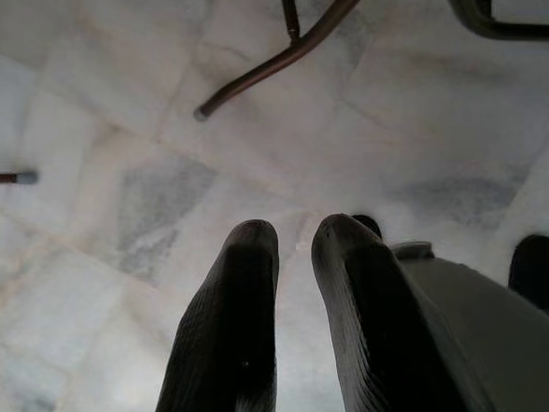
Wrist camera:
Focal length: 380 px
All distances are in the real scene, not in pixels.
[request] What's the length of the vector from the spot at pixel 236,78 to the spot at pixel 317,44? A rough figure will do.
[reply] About 0.15 meters, straight-line.
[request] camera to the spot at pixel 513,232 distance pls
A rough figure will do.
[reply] It's roughly 0.60 meters from the lens.
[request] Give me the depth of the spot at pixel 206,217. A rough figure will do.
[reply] 0.68 meters from the camera.
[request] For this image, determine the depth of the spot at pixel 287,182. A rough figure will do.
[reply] The camera is 0.66 meters from the spot at pixel 287,182.
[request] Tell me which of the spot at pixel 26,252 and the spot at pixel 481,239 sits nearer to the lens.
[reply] The spot at pixel 481,239 is nearer.
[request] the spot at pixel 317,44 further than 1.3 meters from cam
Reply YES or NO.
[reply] NO.
